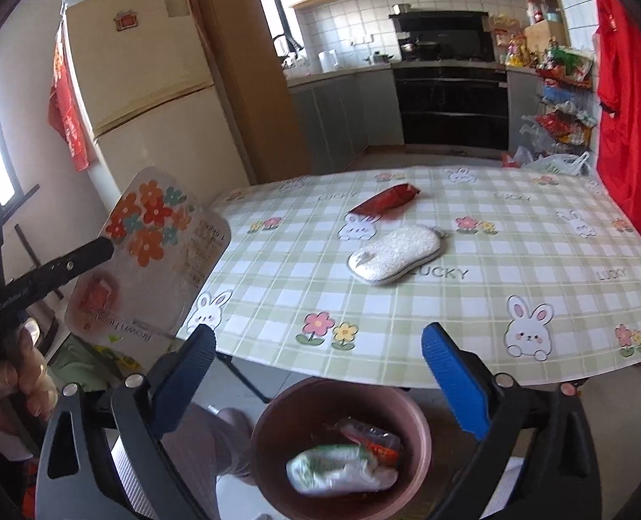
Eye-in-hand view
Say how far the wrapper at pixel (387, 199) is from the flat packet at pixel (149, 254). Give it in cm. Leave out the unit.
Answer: 42.3
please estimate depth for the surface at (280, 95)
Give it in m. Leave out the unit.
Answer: 0.952
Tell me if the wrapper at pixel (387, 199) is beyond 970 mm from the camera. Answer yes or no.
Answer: No.
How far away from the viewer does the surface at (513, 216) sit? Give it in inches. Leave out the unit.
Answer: 15.6
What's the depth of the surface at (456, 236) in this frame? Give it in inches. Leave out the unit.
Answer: 15.7
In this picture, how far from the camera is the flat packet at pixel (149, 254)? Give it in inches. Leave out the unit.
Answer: 7.3
